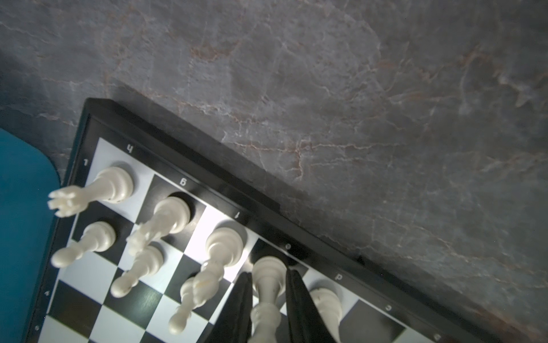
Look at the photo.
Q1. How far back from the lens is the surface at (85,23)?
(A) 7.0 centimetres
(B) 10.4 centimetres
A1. B

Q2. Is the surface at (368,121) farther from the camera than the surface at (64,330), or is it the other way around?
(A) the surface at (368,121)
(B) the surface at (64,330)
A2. B

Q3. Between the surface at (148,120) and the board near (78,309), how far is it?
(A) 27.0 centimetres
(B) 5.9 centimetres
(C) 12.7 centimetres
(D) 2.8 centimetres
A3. C

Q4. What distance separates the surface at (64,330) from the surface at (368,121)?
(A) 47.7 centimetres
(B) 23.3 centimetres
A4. B

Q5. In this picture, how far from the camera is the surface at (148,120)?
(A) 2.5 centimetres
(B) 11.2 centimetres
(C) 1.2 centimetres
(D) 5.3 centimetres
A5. B

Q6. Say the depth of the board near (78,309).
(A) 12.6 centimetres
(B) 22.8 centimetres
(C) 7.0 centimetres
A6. A

